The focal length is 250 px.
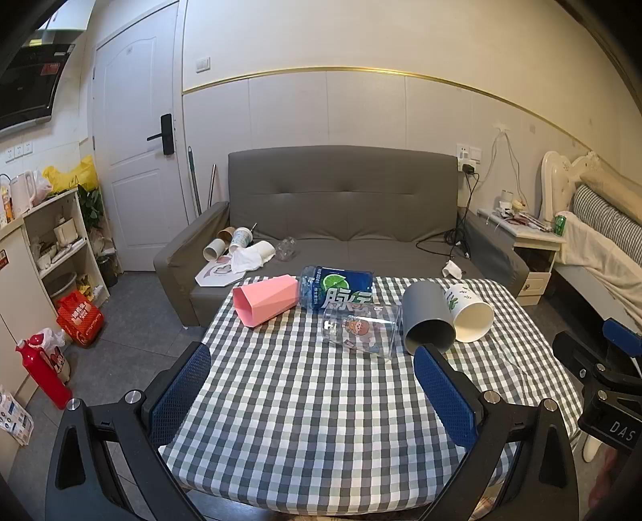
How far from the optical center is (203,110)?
1000 millimetres

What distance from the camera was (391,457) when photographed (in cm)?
18.2

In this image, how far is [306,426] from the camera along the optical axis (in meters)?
0.220

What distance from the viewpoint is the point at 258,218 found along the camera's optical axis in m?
1.146

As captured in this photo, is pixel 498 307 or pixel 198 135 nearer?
pixel 498 307

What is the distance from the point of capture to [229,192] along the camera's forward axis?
112.3 cm

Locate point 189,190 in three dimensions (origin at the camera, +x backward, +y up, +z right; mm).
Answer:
(-1233, 479, -696)

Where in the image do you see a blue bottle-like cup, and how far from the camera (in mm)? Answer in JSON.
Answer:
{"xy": [337, 286], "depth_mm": 349}

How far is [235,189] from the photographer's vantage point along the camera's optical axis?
1.114 meters

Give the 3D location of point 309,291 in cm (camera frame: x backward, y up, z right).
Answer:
(-35.8, -2.4, -0.3)

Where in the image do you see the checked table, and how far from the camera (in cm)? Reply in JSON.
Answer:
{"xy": [305, 401], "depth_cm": 25.0}

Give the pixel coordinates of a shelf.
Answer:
[56,240]

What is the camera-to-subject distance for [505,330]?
31.0 cm

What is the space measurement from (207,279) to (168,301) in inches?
23.37

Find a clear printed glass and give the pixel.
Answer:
(361, 329)

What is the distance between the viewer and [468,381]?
72 millimetres

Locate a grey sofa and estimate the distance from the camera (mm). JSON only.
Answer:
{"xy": [341, 208], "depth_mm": 1097}

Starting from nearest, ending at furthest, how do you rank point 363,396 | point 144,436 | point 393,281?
1. point 144,436
2. point 363,396
3. point 393,281

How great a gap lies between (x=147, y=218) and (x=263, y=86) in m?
1.086

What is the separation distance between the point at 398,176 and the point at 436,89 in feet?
1.817

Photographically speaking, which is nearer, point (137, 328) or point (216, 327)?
point (216, 327)

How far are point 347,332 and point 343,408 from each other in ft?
0.305

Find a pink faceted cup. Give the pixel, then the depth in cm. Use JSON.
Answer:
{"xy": [267, 299], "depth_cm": 34.2}
